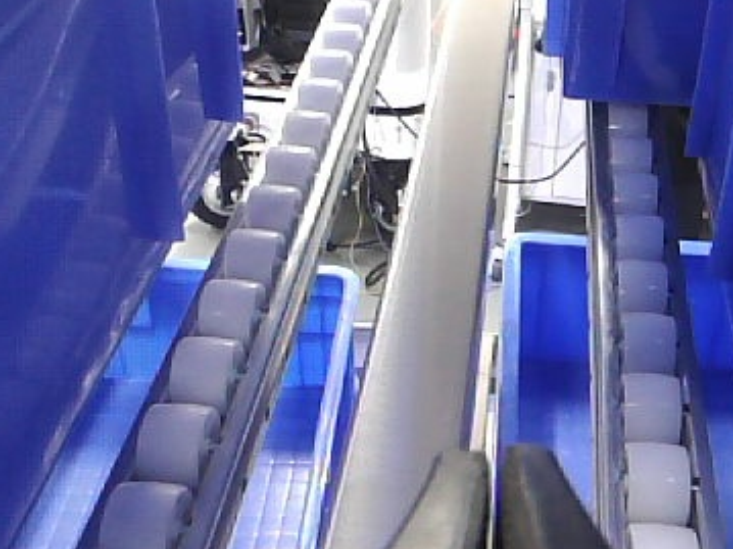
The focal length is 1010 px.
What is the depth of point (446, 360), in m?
0.357
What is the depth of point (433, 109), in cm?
51.3
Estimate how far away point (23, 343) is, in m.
0.306
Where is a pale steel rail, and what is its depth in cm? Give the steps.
Location: (440, 284)
Opposite edges: (397, 237), (486, 256)
Span in pixels = √((486 − 397)² + (256 − 237)²) = 91 px
True span ≈ 3.8 cm
Depth = focal length × true span / span in pixels = 1010 × 3.8 / 91 = 42.2 cm
